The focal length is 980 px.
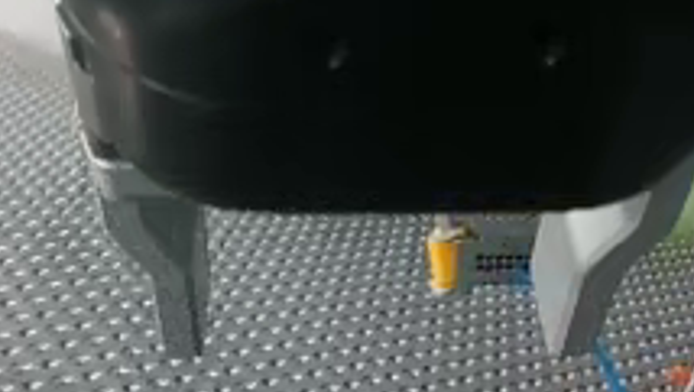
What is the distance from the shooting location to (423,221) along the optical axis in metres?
0.74

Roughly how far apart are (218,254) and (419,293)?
13.0 cm

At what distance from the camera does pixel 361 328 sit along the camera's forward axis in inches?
22.20

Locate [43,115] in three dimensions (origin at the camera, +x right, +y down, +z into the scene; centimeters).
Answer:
(-23.0, -6.1, 74.9)

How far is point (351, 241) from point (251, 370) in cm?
19.3

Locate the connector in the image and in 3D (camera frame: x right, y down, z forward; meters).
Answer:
(452, 254), at (0.044, 0.024, 0.412)

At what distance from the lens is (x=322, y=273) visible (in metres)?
0.62

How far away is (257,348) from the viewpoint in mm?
518

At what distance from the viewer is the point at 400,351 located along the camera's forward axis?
1.808 feet

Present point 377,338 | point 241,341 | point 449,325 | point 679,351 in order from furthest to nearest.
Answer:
1. point 679,351
2. point 449,325
3. point 377,338
4. point 241,341

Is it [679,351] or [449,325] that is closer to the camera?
[449,325]

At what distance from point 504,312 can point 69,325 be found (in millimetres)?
279

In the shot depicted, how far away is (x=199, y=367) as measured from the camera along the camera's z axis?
483mm

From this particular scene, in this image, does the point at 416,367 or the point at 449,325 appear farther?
the point at 449,325

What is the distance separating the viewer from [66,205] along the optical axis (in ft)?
2.01

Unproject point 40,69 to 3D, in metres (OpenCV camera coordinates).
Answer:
(-0.259, -0.107, 0.840)

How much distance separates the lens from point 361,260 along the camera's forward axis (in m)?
0.65

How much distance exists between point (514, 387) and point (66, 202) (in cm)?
29.9
